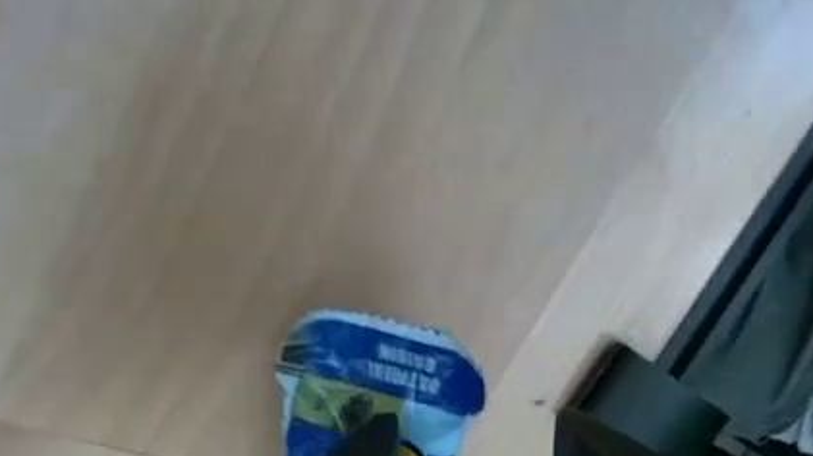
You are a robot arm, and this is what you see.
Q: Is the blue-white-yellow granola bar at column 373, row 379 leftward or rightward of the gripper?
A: Left, judging by the image.
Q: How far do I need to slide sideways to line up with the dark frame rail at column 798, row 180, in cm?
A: From here, 8.3 cm right.
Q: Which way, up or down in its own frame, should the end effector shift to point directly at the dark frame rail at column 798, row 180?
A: The gripper should go up.
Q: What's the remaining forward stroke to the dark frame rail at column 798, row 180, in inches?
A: About 2.3 in.
